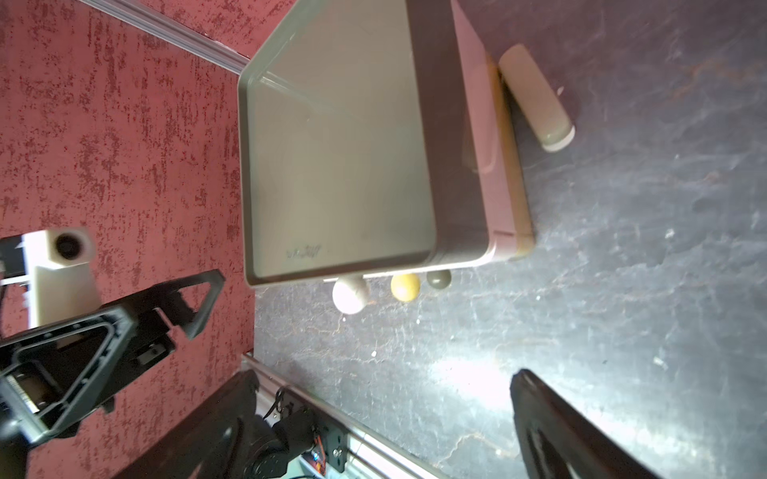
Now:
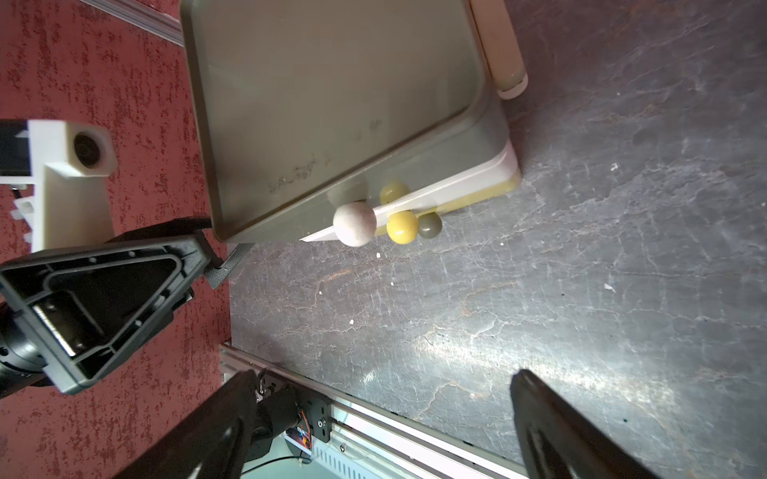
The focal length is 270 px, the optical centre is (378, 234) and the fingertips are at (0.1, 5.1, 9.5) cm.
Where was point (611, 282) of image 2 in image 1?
[662, 356]
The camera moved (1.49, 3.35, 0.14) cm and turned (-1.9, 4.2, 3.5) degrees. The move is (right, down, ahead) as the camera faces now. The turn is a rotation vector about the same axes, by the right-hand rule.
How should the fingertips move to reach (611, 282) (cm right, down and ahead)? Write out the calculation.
Match in image 1: (662, 356)
Lens distortion: small, but non-square pixels can throw off triangulation
Depth ≈ 24.5 cm
Right of the camera ≈ 21.2 cm
Down from the camera ≈ 4.1 cm
From the fingertips = (right, down, depth) - fingertips = (21.2, 4.1, 24.5) - (0.1, 5.1, 9.5) = (21.1, -1.0, 15.0) cm
Would closing now pinch that exact spot? no
